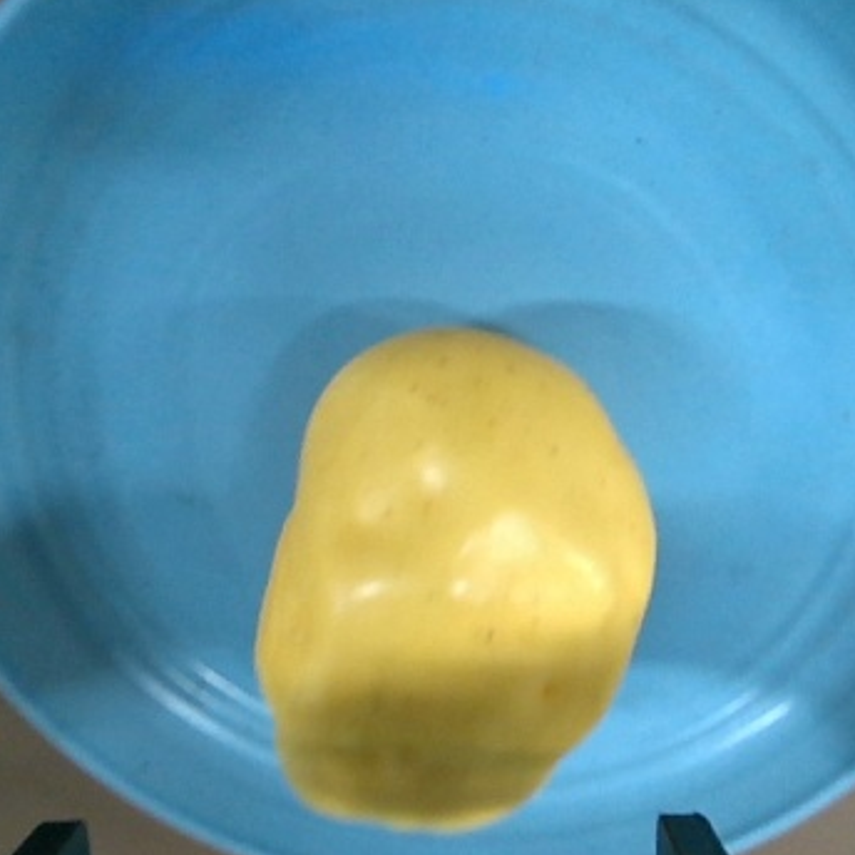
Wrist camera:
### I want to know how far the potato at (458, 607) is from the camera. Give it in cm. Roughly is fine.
Approx. 15 cm

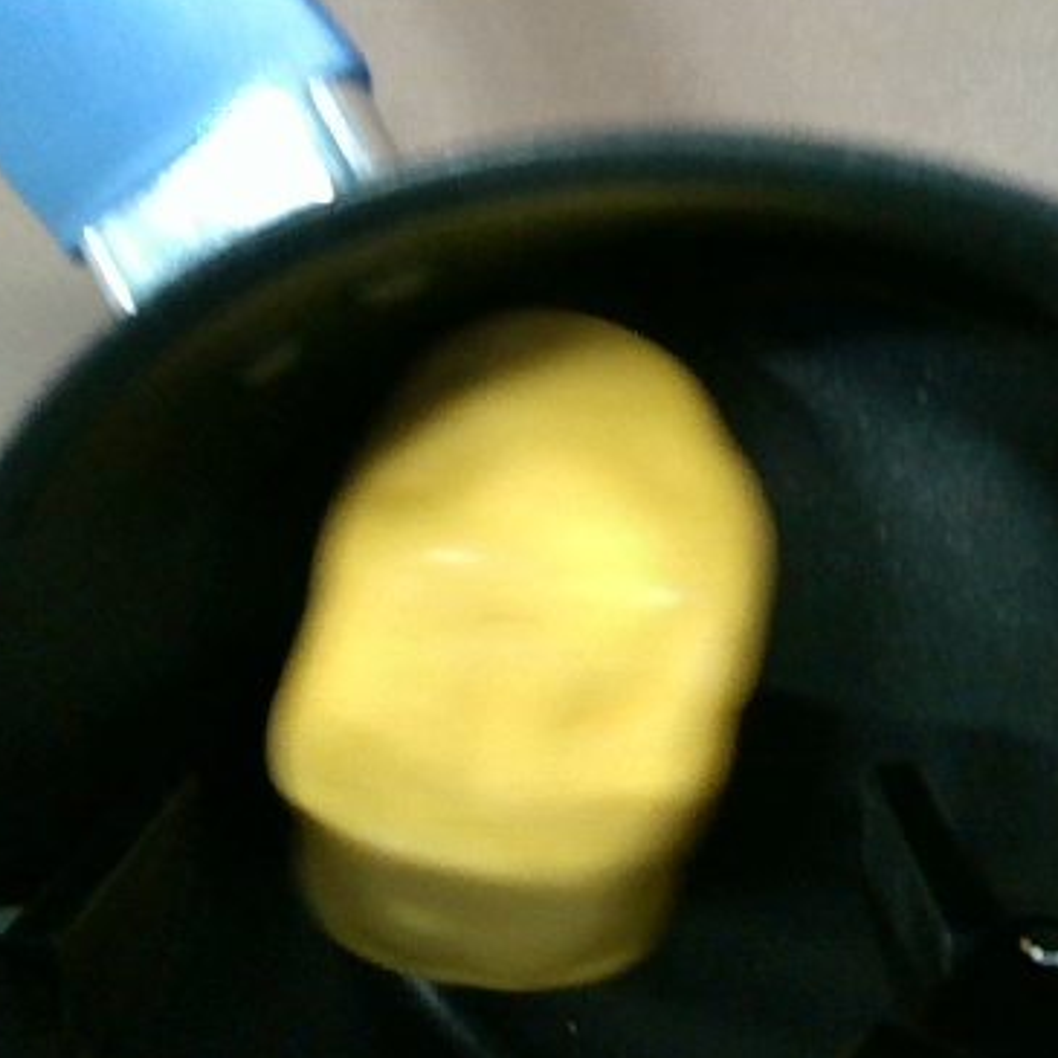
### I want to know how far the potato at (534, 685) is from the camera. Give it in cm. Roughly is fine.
Approx. 11 cm

